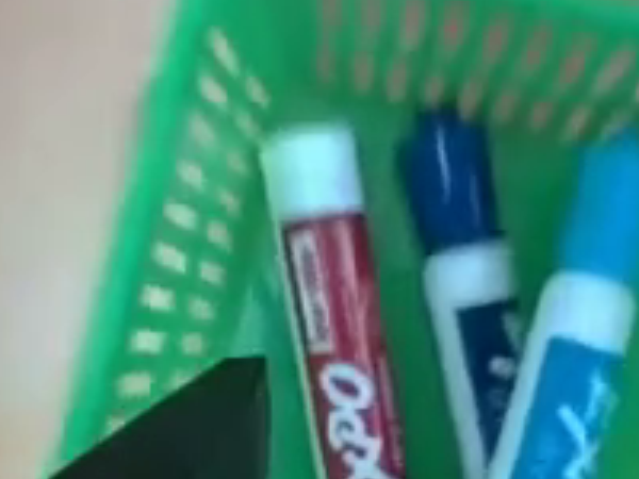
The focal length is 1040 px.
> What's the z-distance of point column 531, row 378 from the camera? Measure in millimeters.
Roughly 184 millimetres from the viewpoint.
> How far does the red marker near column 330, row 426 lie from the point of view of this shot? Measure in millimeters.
Close to 191 millimetres.
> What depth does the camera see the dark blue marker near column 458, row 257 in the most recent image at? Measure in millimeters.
Around 195 millimetres.
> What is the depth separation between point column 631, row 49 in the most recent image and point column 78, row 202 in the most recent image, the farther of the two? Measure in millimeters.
I'd say 46 millimetres.
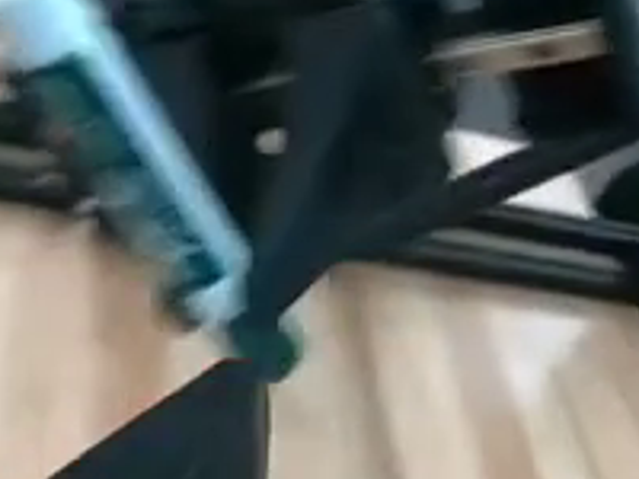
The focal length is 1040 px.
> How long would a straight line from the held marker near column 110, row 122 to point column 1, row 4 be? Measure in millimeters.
That's roughly 30 millimetres.
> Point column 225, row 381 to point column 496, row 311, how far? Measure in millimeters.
Close to 632 millimetres.
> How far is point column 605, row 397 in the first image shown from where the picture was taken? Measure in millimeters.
183 millimetres, roughly.
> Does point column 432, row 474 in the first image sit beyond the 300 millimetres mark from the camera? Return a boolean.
False
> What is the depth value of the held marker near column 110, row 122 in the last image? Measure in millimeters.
It's about 200 millimetres away.
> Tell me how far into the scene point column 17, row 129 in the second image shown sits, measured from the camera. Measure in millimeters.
The depth is 665 millimetres.
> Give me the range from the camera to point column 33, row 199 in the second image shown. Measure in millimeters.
It's roughly 635 millimetres from the lens.
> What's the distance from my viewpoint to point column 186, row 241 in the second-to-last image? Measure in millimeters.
Roughly 180 millimetres.
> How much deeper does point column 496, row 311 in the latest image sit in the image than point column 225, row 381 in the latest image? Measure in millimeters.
by 617 millimetres
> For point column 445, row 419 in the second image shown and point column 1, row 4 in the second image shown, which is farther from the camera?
Point column 445, row 419 in the second image shown lies farther out.
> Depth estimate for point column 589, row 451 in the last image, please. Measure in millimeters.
641 millimetres or so.
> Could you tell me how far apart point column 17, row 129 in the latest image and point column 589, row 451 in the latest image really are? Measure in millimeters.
Around 413 millimetres.
